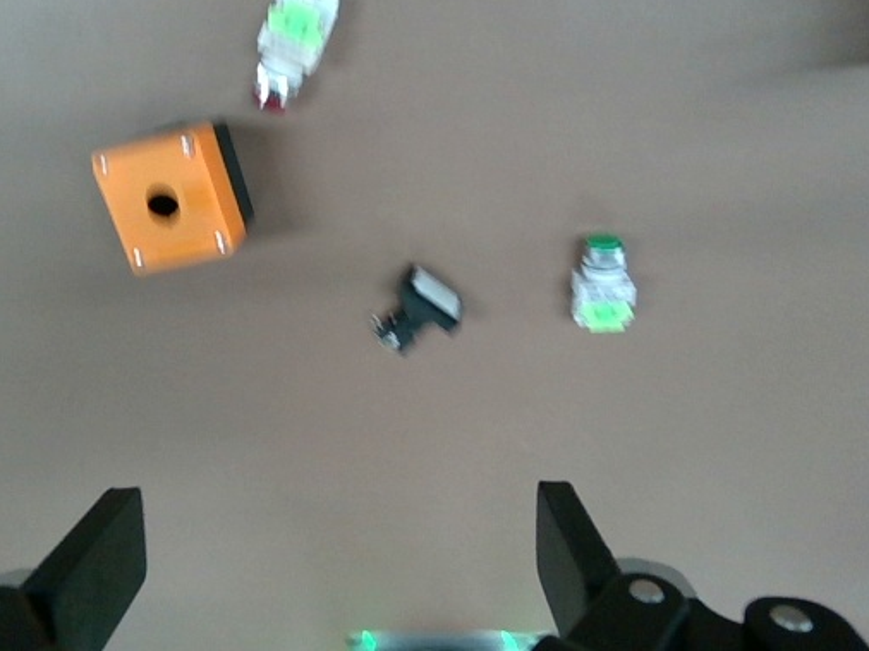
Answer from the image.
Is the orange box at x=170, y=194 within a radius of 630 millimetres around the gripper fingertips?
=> Yep
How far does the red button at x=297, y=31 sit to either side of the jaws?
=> Best guess: 45 millimetres left.
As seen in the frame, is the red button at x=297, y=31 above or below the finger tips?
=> The red button at x=297, y=31 appears above the finger tips in the frame.
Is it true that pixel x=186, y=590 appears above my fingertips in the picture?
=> Nope.
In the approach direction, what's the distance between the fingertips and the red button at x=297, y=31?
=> 266 millimetres from the fingertips.
